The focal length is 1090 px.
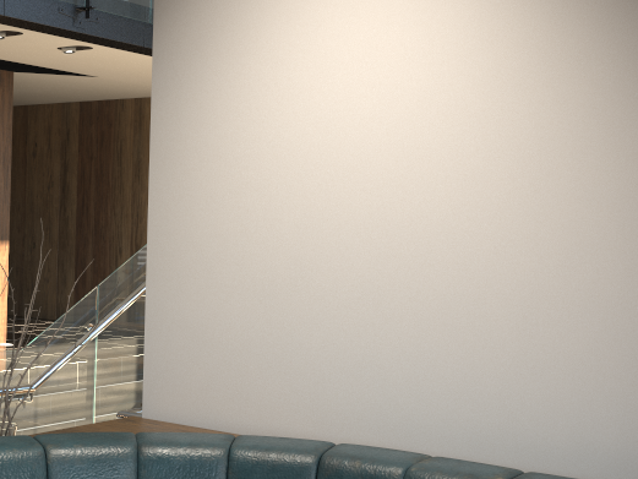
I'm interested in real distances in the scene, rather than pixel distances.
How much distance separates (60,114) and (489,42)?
464 inches

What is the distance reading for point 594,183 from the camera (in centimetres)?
192

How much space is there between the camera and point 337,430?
220cm

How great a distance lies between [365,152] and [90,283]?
11148mm

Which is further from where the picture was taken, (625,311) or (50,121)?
(50,121)

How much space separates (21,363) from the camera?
5.66 metres

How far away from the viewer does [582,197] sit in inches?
76.2

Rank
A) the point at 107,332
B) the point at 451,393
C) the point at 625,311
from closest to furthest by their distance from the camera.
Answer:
the point at 625,311 → the point at 451,393 → the point at 107,332

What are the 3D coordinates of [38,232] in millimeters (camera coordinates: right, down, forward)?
(-3518, -91, 13421)

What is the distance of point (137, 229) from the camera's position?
12518mm

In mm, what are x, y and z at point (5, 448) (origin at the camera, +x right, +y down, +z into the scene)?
(-563, 377, 1923)

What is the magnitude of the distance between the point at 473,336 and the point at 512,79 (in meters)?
0.48

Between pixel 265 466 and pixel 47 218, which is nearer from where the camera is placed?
pixel 265 466

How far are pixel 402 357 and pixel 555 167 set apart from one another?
1.54 feet

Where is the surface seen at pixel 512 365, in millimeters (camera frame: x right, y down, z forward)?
(349, 229, 2004)

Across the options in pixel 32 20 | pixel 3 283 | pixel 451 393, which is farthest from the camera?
pixel 3 283

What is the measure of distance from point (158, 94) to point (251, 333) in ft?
1.96

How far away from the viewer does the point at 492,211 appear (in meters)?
2.03

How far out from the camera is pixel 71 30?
812cm

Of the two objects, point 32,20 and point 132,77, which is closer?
point 32,20

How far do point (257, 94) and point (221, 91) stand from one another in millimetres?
100

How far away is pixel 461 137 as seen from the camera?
206cm

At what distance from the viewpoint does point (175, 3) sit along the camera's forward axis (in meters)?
2.44
